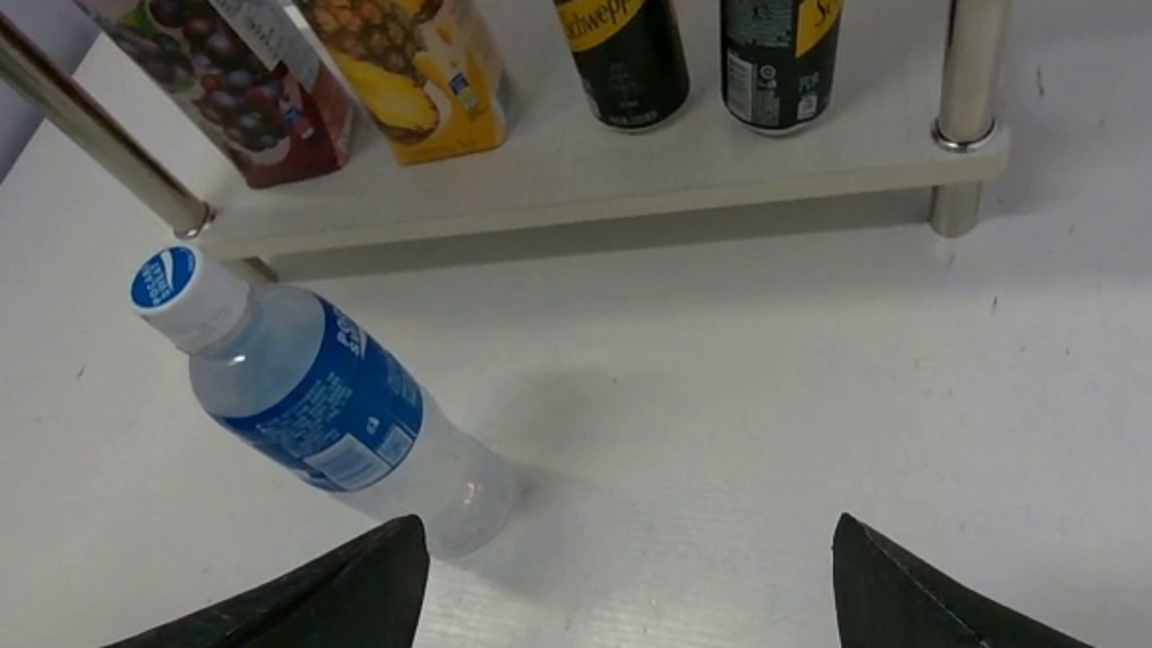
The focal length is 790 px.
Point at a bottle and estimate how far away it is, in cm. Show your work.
Position in the image: (289, 375)
Edge pixels: (278, 460), (363, 333)
Size in pixels = √((363 − 278)² + (460 − 333)²) = 153 px
Actual size ≈ 5.9 cm
Distance = focal length × actual size ÷ size in pixels = 790 × 5.9 ÷ 153 = 30.5 cm
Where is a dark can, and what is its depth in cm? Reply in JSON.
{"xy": [618, 16], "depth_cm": 36.1}
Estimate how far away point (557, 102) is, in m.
0.457
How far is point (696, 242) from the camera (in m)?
0.469
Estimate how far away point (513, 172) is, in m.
0.441
